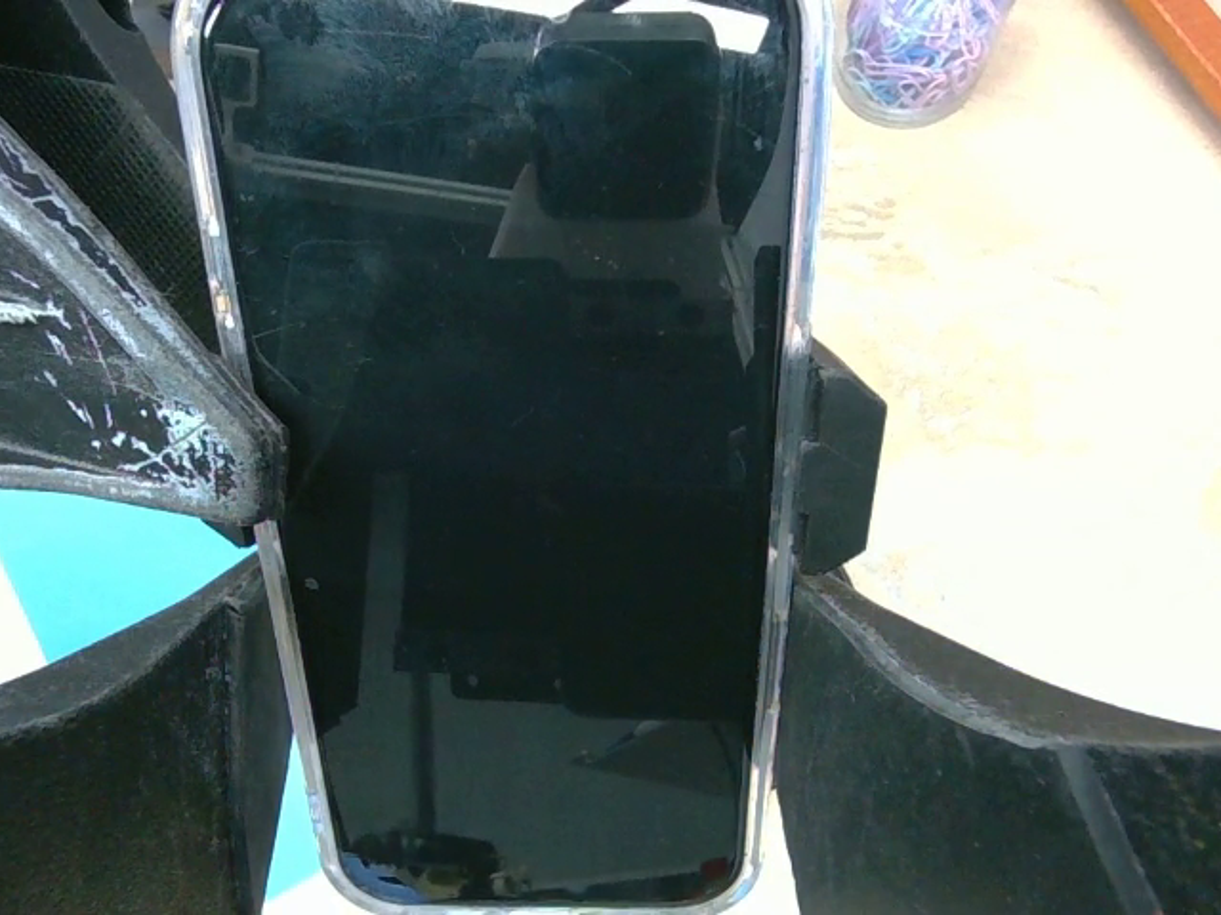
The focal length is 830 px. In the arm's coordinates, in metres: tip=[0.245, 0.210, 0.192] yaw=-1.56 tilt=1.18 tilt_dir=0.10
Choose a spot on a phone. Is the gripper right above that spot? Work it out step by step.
Phone: at (506, 176)
Spot straight below the gripper: (533, 555)
Gap right in the picture: about 0.014 m, ignoring height (the point only appears left of the landing spot because of the viewpoint)
Gap up in the picture: about 0.029 m
Picture right, in the arm's axes = (cos(yaw), sin(yaw)) = (cos(-1.56), sin(-1.56)) = (0.011, -1.000)
Picture up, in the arm's axes = (-sin(yaw), cos(yaw)) = (1.000, 0.011)
Move = gap right * picture right + gap up * picture up = 0.014 * (0.011, -1.000) + 0.029 * (1.000, 0.011) = (0.029, -0.014) m
New position = tip + move = (0.245, 0.210) + (0.029, -0.014) = (0.274, 0.196) m
Distance to move = sqrt(0.029^2 + (-0.014)^2) = 0.032 m
Lined up (within 0.02 m)? 0.032 >= 0.02, so no
